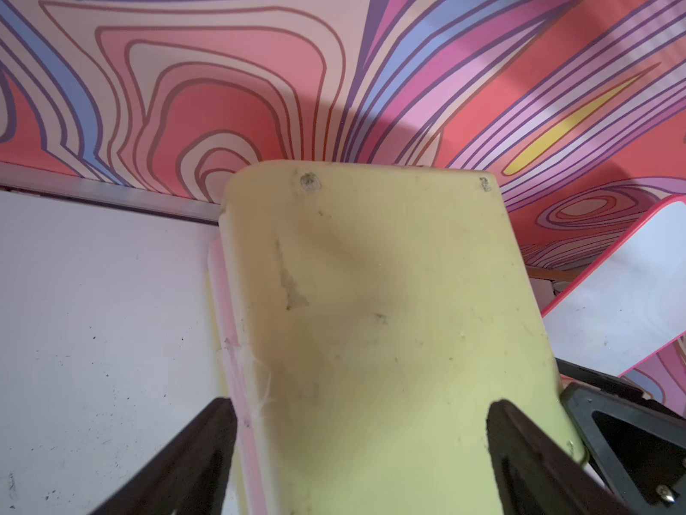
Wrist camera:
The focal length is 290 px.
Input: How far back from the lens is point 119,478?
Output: 25.0 centimetres
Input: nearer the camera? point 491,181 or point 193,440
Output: Point 193,440
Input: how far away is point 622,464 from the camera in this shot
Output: 16.6 centimetres
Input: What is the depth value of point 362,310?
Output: 13.5 centimetres
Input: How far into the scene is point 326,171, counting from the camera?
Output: 14.6 centimetres
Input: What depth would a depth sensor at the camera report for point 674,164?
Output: 32.1 centimetres
